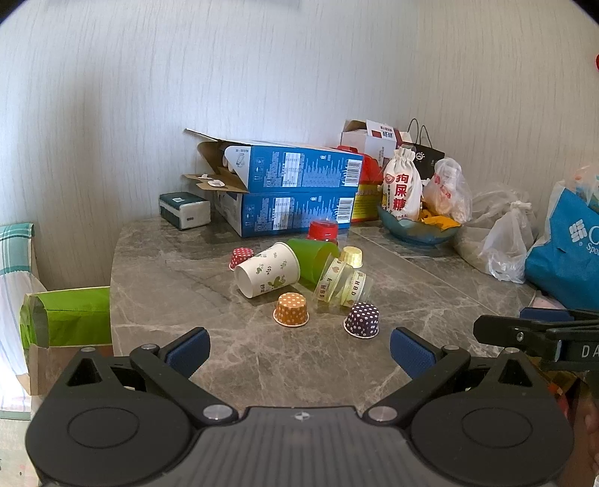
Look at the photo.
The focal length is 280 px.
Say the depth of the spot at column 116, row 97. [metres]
~0.515 metres
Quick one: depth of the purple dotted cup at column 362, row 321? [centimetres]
~35.8 centimetres
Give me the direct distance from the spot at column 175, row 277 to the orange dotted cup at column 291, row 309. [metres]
~0.223 metres
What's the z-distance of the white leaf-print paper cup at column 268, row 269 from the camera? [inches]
~16.0 inches
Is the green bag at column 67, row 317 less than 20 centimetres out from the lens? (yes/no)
no
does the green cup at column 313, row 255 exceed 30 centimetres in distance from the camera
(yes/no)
yes
